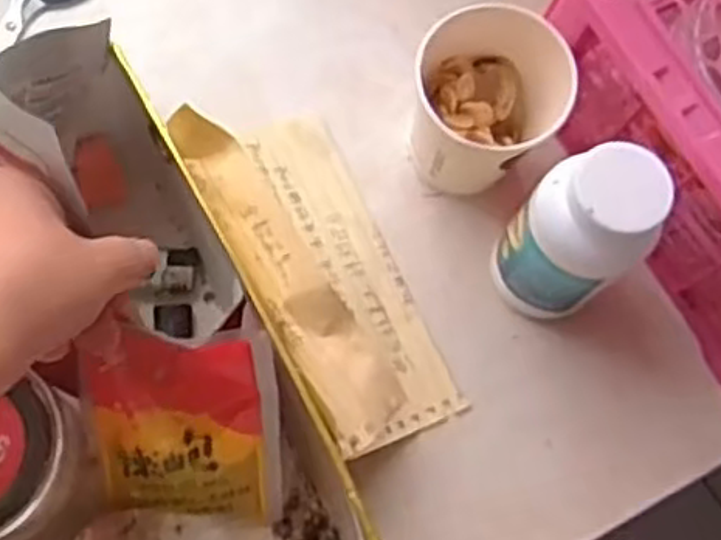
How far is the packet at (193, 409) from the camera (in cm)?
41.1
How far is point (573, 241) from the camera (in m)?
0.409
